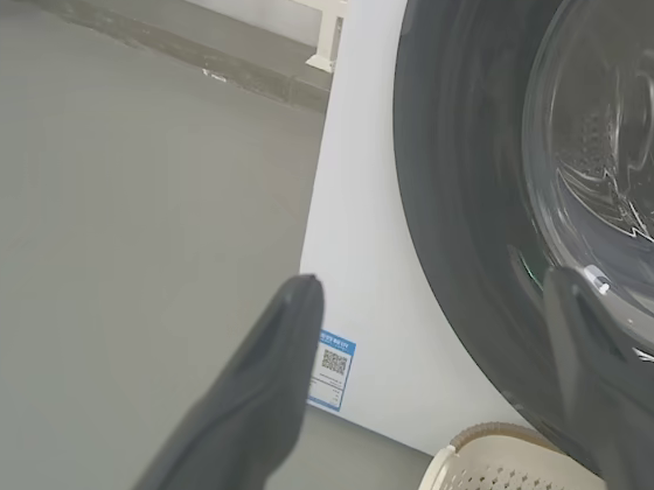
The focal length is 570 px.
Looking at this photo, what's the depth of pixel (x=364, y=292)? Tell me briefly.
The z-distance from the camera to pixel (x=364, y=292) is 559 mm.
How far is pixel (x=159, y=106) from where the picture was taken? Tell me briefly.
The distance between the lens and pixel (x=159, y=106) is 1308 mm.
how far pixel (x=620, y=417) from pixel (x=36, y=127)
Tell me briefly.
Taking depth into account, pixel (x=620, y=417) and pixel (x=36, y=127) are 1237 mm apart.
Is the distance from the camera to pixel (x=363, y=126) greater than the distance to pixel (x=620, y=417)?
Yes
